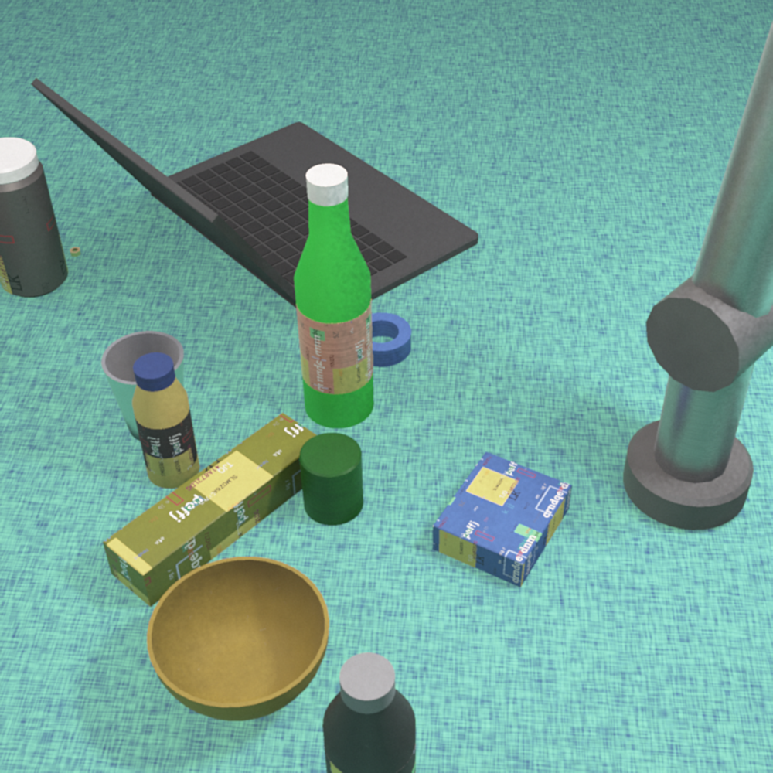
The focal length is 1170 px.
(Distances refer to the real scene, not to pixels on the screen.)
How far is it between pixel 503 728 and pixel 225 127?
82.9 cm

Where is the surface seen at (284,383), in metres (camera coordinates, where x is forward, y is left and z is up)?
(1.032, 0.090, 0.003)

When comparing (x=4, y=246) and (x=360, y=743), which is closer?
(x=360, y=743)

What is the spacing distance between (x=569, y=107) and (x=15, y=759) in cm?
96.2

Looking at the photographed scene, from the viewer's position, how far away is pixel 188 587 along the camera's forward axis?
2.662ft

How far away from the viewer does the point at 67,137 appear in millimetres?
1347

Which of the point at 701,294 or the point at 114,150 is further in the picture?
the point at 114,150

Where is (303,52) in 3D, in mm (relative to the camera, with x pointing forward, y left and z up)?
(1497, 106, 428)

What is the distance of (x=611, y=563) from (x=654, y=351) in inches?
6.63

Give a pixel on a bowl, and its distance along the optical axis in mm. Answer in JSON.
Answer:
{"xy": [239, 637], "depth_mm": 828}

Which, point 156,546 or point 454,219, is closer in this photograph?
point 156,546

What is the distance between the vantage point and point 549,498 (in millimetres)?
890

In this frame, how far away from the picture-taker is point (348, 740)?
639 mm

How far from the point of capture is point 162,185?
38.19 inches

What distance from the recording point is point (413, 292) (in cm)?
112.6

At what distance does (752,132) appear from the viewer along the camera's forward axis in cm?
69.5

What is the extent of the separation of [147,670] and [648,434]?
42.4cm

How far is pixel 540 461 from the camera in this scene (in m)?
0.958
